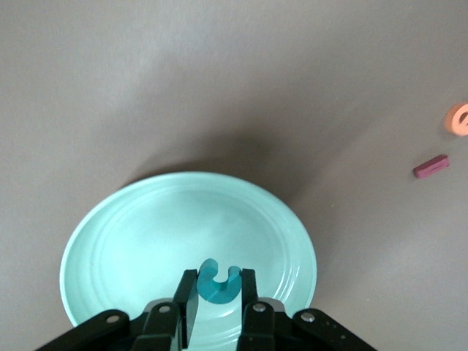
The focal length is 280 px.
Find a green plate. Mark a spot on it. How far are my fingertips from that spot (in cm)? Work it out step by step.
Where the fingertips would meet: at (218, 285), depth ≈ 16.4 cm
Green plate: at (164, 223), depth ≈ 22.1 cm
Forward = object depth - fingertip depth = 22.1 - 16.4 = 5.7 cm
Right of the fingertips ≈ -4.5 cm
Down from the fingertips ≈ -2.7 cm
Straight-line distance = sqrt(forward^2 + right^2 + down^2) = sqrt(5.7^2 + (-4.5)^2 + (-2.7)^2) = 7.7 cm
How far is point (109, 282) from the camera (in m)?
0.231
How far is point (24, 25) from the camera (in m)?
0.173
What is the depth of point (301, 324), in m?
0.105
